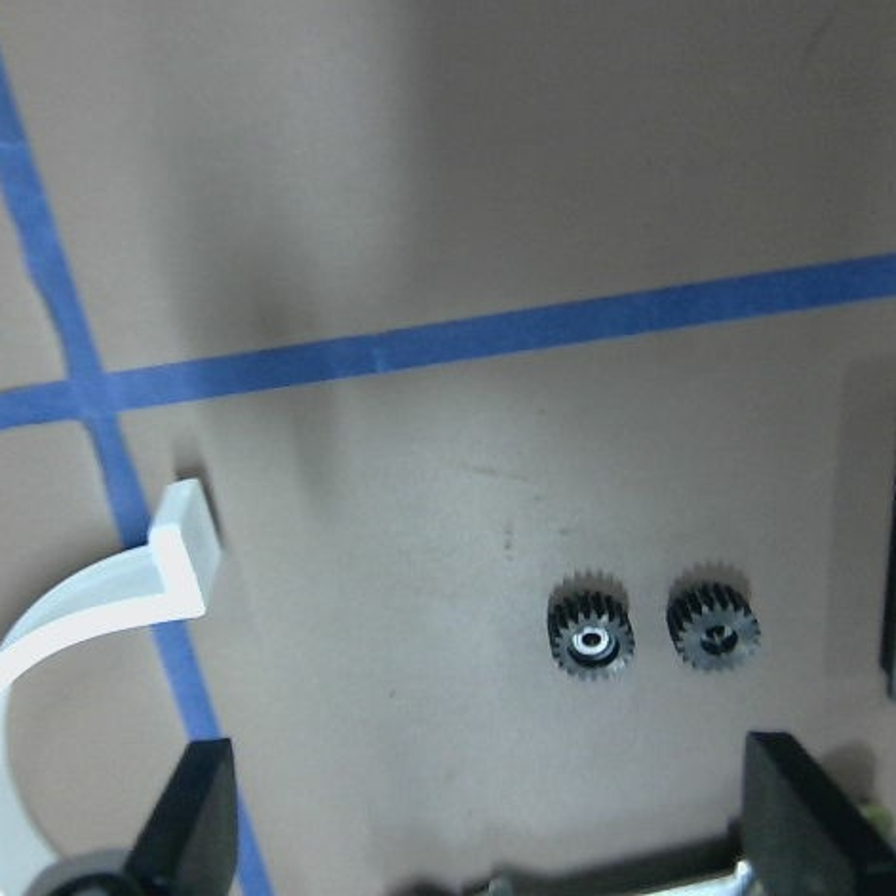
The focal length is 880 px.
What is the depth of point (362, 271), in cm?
20.0
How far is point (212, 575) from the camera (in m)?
0.219
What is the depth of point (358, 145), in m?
0.190
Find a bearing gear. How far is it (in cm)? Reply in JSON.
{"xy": [712, 624], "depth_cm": 22.3}
